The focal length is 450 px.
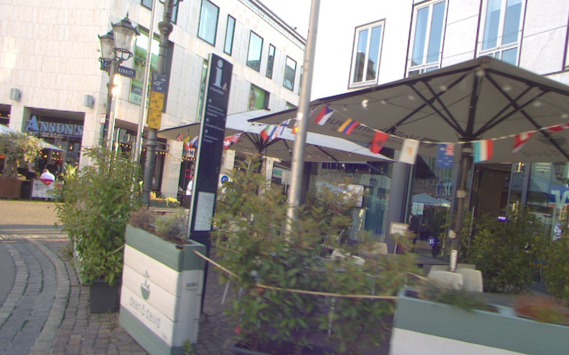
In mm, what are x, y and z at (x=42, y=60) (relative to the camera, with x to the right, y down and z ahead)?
(-12308, -5729, 24138)

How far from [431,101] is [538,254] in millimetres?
2581

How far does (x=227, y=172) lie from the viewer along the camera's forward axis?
363cm

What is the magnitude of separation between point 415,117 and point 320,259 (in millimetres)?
4091

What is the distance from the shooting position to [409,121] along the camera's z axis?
23.0 feet

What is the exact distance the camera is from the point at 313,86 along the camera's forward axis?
15.1 feet

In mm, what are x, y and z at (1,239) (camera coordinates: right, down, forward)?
(-5698, 1224, 9410)

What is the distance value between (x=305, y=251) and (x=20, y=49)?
26.2 meters

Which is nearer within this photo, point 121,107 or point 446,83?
point 446,83

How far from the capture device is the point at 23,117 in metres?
24.3

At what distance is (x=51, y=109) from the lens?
24.0 metres

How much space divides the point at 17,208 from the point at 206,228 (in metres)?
12.9

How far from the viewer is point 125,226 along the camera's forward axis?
16.4ft

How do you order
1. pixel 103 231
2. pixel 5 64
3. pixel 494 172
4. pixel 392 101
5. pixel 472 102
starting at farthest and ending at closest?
pixel 5 64 → pixel 494 172 → pixel 392 101 → pixel 472 102 → pixel 103 231

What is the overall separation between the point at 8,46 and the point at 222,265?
2210 cm

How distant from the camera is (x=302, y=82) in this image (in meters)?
4.57

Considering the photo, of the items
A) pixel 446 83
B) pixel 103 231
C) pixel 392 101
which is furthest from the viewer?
pixel 392 101

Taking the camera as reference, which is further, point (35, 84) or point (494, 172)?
point (35, 84)

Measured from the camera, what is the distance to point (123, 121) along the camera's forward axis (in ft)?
81.0

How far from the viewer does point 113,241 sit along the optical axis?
16.2ft

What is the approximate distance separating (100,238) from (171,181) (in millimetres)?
23332

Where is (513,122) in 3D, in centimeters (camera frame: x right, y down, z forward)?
(332, -77, 649)
